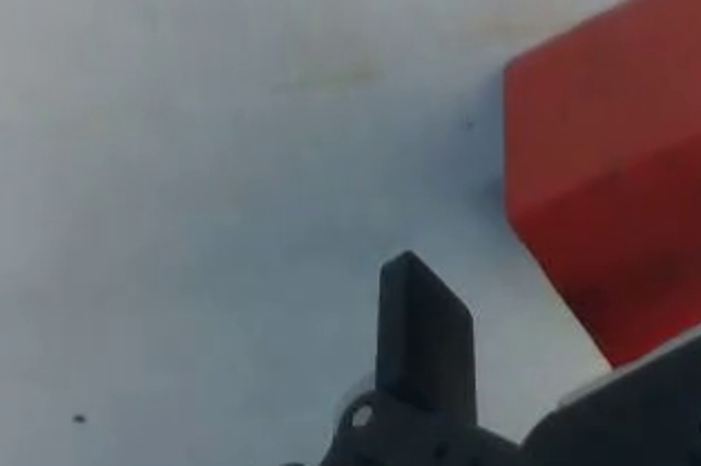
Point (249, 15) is 0.0 centimetres above the table.
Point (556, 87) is 1.9 centimetres above the table.
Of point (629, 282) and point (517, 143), point (517, 143) is lower.
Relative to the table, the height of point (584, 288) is 5.1 centimetres.
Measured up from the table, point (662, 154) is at 5.1 centimetres.
